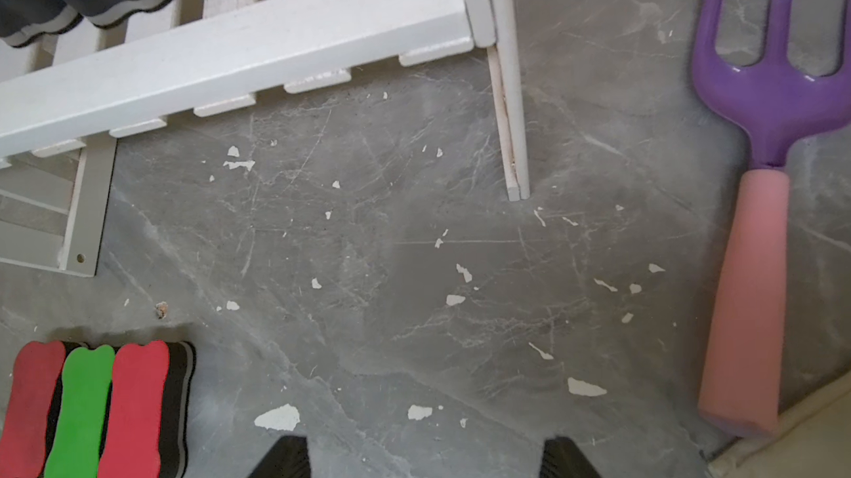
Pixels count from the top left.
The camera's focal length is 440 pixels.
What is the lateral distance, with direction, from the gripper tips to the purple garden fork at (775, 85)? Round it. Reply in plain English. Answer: The left/right gap between the gripper fingers and the purple garden fork at (775, 85) measures 17 cm right.
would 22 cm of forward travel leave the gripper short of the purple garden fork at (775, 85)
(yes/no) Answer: no
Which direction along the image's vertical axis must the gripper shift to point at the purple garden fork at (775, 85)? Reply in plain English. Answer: Aiming the end effector at the purple garden fork at (775, 85) requires, in the camera image, a move up.
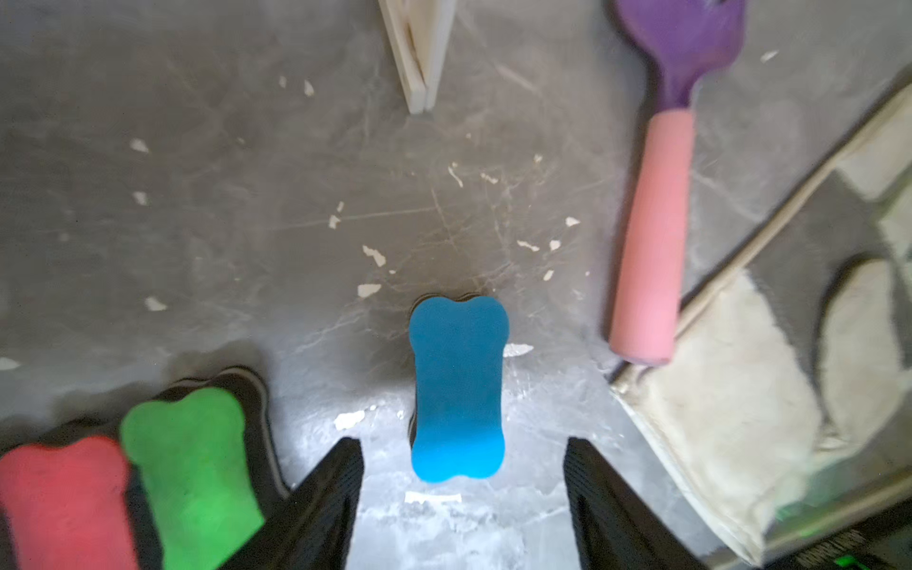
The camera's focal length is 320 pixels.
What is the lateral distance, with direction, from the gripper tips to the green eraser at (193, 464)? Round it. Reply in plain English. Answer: The left/right gap between the gripper fingers and the green eraser at (193, 464) measures 10 cm left.
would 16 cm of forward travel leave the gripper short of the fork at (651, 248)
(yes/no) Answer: no
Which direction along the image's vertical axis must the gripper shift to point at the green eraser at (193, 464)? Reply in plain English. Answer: Aiming the end effector at the green eraser at (193, 464) requires, in the camera image, a move down.
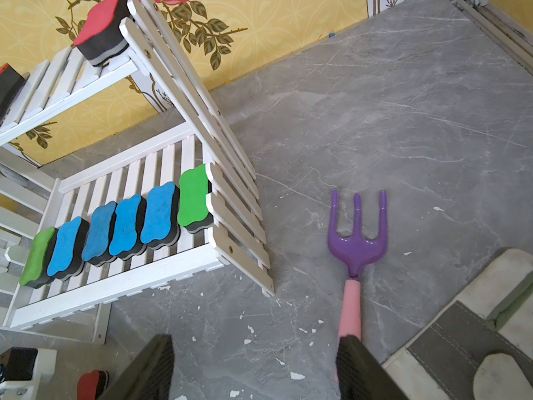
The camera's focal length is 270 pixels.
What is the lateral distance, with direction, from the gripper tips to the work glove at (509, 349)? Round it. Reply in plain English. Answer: The left/right gap between the gripper fingers and the work glove at (509, 349) measures 24 cm right.
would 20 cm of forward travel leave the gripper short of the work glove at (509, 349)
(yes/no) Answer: no
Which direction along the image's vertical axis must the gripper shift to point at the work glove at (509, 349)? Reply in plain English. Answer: Aiming the end effector at the work glove at (509, 349) requires, in the camera image, a move down.
